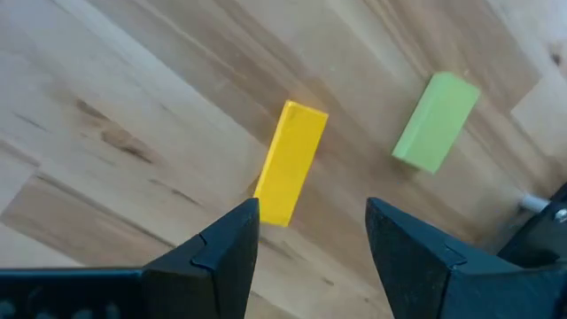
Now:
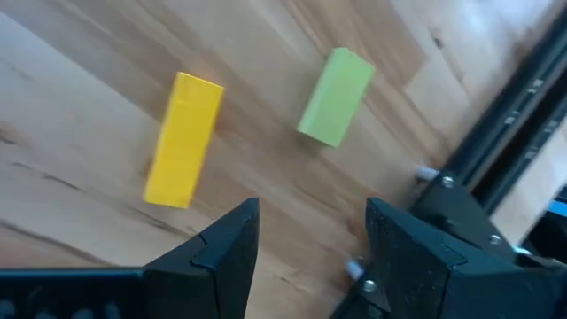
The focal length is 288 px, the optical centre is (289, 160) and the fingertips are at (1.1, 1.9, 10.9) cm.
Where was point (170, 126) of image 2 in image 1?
[275, 150]
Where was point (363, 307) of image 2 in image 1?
out of view
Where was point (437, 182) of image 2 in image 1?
[546, 213]
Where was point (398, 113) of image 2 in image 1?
[501, 138]
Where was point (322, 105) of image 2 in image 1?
[422, 131]
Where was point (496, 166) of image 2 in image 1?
out of view
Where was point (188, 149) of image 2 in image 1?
[291, 172]
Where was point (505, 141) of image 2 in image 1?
out of view
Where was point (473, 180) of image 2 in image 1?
out of view
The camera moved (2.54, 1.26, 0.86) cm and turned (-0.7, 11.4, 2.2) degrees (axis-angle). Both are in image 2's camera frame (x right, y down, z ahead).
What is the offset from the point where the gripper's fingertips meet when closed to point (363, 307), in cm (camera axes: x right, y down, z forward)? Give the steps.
In image 1: out of view, so can't triangulate
Depth by eye ≈ 25.1 cm
Right of the camera = (x - centre x) * depth / focal length = (363 - 289) * 25.1 / 288 = 6.4 cm
Down from the camera = (y - centre y) * depth / focal length = (307 - 160) * 25.1 / 288 = 12.8 cm
From the fingertips = (right, down, depth) - fingertips = (6.4, 12.8, 25.1) - (1.1, 1.9, 10.9) = (5.3, 10.9, 14.2) cm
Is that point where the fingertips would close? no
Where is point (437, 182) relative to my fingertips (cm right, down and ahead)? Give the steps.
In image 1: (546, 213)
Lens distortion: small, but the parallax is too slight for a reliable depth
Depth by eye ≈ 24.2 cm
Right of the camera = (x - centre x) * depth / focal length = (437 - 289) * 24.2 / 288 = 12.4 cm
Down from the camera = (y - centre y) * depth / focal length = (182 - 160) * 24.2 / 288 = 1.8 cm
From the fingertips = (right, down, depth) - fingertips = (12.4, 1.8, 24.2) - (1.1, 1.9, 10.9) = (11.3, -0.1, 13.3) cm
Is that point where the fingertips would close? no
